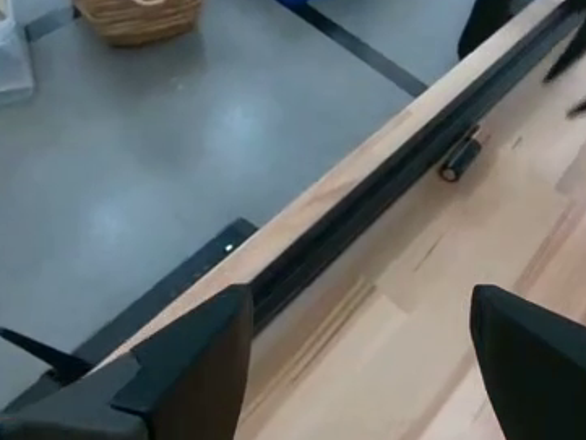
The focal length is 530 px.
How much distance lies between point (90, 39) and point (182, 271), point to point? Report lengths in inches. A rough figure will do.

47 inches

In this picture, how far from the camera is point (172, 88)? Report lengths in inches. A rough figure will do.

60 inches

How far from the camera would you say point (450, 322) is? Report lengths in inches. A rough figure will do.

11 inches

I'd like the distance from the camera to point (301, 406). Report lengths in inches. A rough figure will do.

10 inches

I'm trying to figure out if point (437, 168) or point (182, 271) is closer to the camera. Which?

Point (437, 168)

Distance of point (301, 406) relative to point (172, 88)? Report lengths in inches. A rough figure will do.

54 inches

